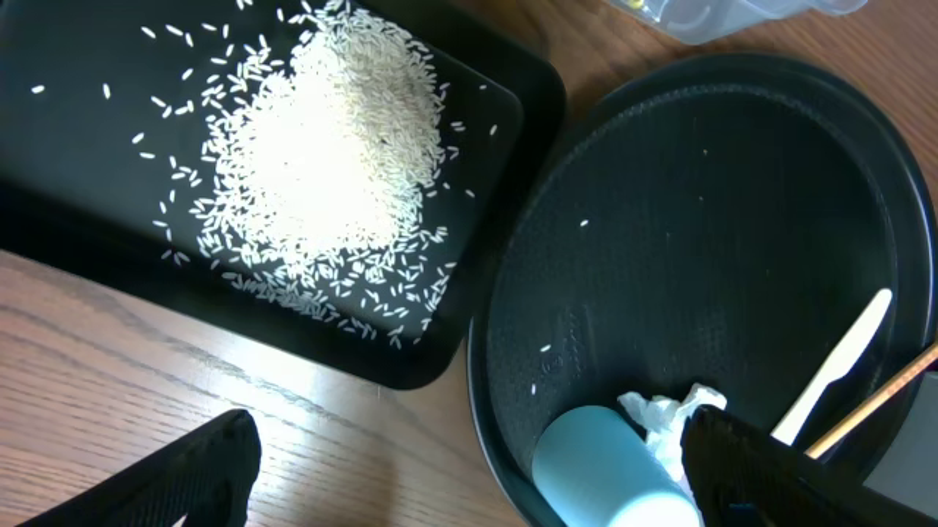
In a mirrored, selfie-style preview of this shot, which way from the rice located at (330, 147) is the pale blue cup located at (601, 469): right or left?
left
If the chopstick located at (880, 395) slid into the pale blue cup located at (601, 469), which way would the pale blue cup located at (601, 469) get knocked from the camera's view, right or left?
left
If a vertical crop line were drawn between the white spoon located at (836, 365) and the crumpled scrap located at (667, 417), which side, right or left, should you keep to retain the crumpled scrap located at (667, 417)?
left
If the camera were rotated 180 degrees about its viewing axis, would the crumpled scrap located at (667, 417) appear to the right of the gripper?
no
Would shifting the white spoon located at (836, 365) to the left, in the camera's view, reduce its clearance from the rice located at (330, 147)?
yes
